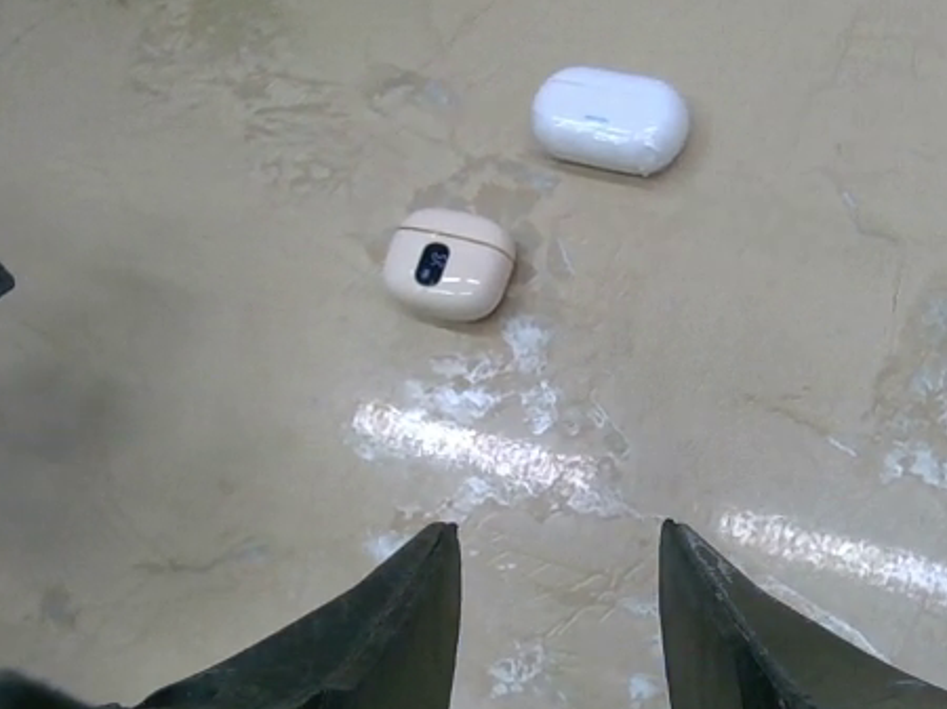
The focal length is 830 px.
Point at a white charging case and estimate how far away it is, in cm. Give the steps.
Position in the image: (600, 118)
Endpoints: (532, 107), (686, 133)
Apparent size = √((686 − 532)² + (133 − 107)²) = 156 px
Physical size ≈ 6.5 cm
Depth = focal length × physical size ÷ apparent size = 830 × 6.5 ÷ 156 = 34.6 cm
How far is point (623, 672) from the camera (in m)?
0.295
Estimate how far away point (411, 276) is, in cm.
33.6
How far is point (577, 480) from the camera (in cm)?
31.8
